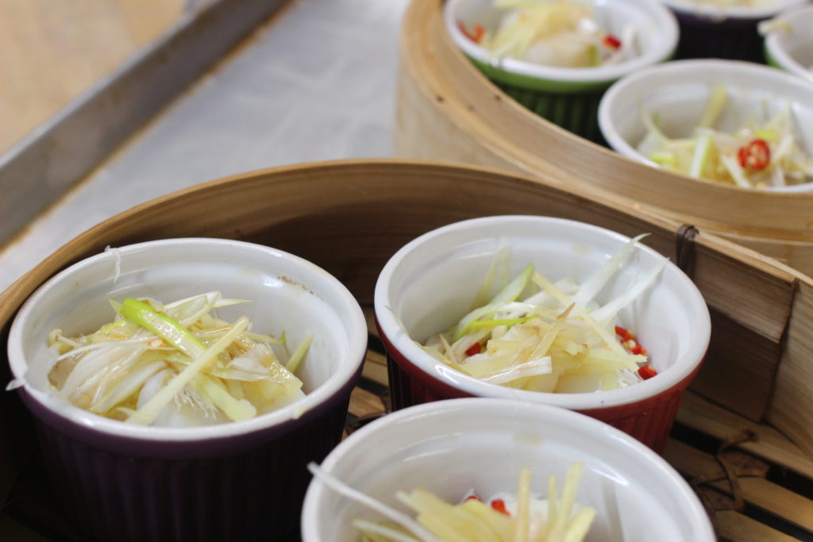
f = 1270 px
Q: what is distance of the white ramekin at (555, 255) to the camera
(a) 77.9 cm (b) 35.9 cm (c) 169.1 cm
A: (b)
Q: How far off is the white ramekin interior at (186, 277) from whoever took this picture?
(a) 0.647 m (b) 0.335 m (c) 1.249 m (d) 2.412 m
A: (b)
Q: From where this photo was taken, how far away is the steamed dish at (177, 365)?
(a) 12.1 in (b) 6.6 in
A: (a)
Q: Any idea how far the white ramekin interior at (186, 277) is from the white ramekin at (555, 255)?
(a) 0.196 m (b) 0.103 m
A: (b)
